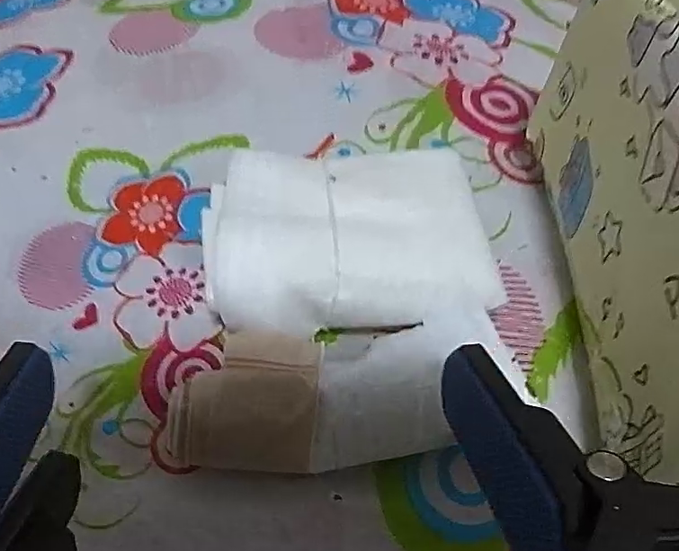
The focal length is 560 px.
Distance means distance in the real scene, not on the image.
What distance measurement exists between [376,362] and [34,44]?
0.278m

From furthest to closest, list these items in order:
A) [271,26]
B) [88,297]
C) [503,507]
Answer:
1. [271,26]
2. [88,297]
3. [503,507]

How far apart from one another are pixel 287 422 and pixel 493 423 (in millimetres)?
59

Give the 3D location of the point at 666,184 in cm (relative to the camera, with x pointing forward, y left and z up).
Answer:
(11.8, -8.1, 1.9)

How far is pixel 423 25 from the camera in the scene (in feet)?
0.974

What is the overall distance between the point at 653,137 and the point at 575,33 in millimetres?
67

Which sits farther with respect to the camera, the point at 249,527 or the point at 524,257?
the point at 524,257

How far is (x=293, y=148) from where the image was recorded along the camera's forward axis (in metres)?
0.223

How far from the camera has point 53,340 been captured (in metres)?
0.160

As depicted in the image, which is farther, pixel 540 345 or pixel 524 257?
pixel 524 257

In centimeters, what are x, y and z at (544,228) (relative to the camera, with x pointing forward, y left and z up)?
(20.4, -8.0, 1.6)

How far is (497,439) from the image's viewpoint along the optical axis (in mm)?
91

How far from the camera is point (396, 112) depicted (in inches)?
9.56

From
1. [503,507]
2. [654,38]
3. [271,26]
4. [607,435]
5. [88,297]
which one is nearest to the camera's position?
[503,507]

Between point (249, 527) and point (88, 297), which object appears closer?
point (249, 527)

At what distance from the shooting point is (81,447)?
0.141m

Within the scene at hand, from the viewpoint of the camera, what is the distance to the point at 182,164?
21.3 cm

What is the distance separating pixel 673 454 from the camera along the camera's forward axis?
10.7 cm

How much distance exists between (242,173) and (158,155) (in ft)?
0.194

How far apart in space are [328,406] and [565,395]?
0.256 feet

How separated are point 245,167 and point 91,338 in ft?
0.248

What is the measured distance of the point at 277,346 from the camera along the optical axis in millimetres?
145

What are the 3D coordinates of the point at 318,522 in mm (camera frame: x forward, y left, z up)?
(136, 3, -65)
